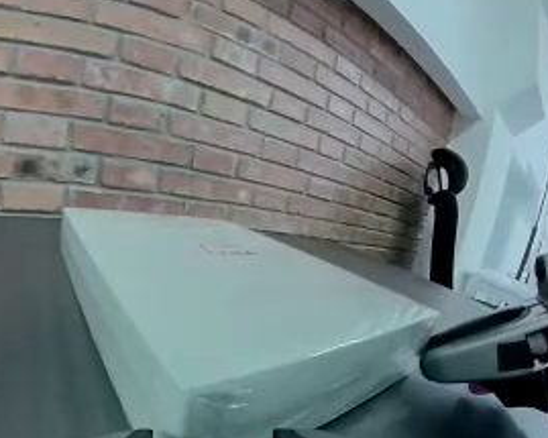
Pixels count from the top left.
[request] Can you tell how far the box near (235, 310) is from the camera?
[reply] approximately 133mm
[request] Can you tell how far the surface at (196, 137) is from the camera?
[reply] approximately 641mm
[request] Can you tell how far the surface at (447, 155) is from the camera?
[reply] approximately 1025mm
